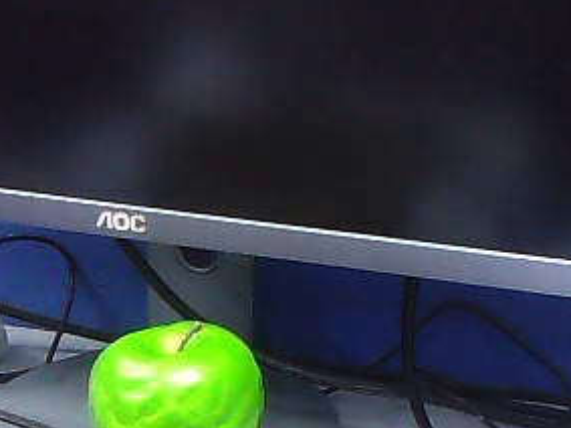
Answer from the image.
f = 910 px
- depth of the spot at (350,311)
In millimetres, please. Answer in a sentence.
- Measured from the camera, the spot at (350,311) is 570 mm away.
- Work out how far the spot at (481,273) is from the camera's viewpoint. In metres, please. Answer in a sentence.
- In this image, the depth of the spot at (481,273) is roughly 0.386 m.
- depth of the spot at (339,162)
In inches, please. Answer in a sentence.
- The spot at (339,162) appears at a camera distance of 15.5 in.
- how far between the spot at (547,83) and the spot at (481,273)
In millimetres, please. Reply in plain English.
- Straight-line distance, the spot at (547,83) to the spot at (481,273): 84 mm.
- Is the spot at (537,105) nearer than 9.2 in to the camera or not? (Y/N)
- N
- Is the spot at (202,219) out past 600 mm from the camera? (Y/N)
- N
